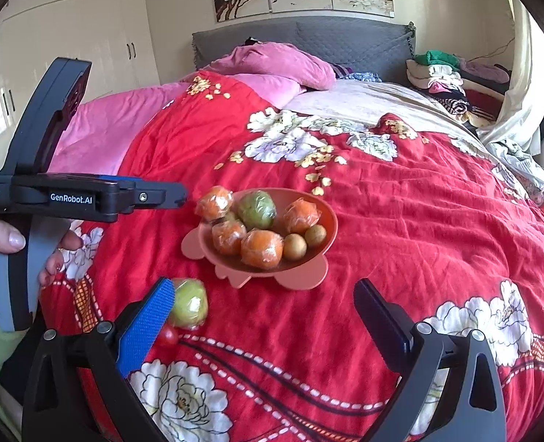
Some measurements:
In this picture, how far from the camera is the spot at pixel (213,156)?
Approximately 40.0 centimeters.
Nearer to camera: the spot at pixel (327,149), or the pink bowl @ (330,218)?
The pink bowl @ (330,218).
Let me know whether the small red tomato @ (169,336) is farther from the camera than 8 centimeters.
Yes.
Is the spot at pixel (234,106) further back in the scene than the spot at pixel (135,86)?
No.
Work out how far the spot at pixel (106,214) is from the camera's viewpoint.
Approximately 9.1 centimeters.
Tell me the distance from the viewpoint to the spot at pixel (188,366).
Approximately 14.8 centimeters.
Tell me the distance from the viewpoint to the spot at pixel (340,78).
Approximately 142.1 centimeters.
